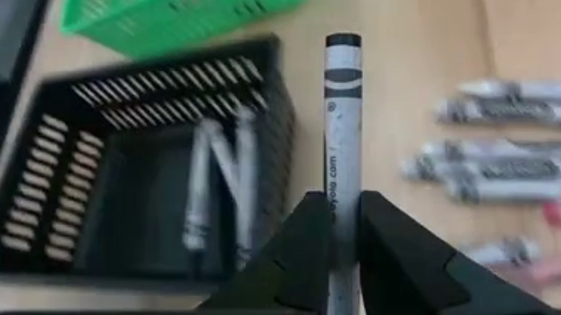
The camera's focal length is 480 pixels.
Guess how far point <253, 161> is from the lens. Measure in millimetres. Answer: 228 mm.
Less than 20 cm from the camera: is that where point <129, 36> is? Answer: No.
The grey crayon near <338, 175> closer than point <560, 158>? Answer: Yes.
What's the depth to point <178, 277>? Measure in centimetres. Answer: 22.9 cm.
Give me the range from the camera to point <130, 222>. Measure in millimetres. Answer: 270 mm.
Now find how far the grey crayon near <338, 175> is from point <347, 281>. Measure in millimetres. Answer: 22 mm.
